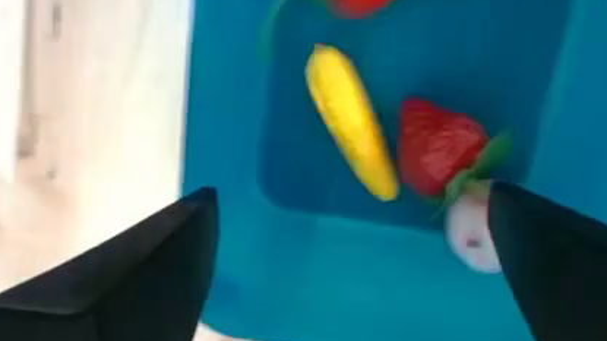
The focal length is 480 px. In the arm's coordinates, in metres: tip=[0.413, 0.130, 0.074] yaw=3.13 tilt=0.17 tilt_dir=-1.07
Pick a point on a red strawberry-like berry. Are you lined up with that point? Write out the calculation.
Red strawberry-like berry: pixel (443, 139)
Where the gripper would land: (351, 141)
Gap right in the image ≈ 0.031 m
Gap up in the image ≈ 0.003 m
Image right, in the arm's axes = (cos(yaw), sin(yaw)) = (cos(3.13), sin(3.13)) = (-1.000, 0.012)
Image up, in the arm's axes = (-sin(yaw), cos(yaw)) = (-0.012, -1.000)
Move = gap right × image right + gap up × image up = 0.031 × (-1.000, 0.012) + 0.003 × (-0.012, -1.000) = (-0.031, -0.003) m
New position = tip + move = (0.413, 0.130) + (-0.031, -0.003) = (0.382, 0.127) m
Distance to move = √((-0.031)² + (-0.003)²) = 0.031 m
Lined up (within 0.02 m)? 0.031 ≥ 0.02, so no
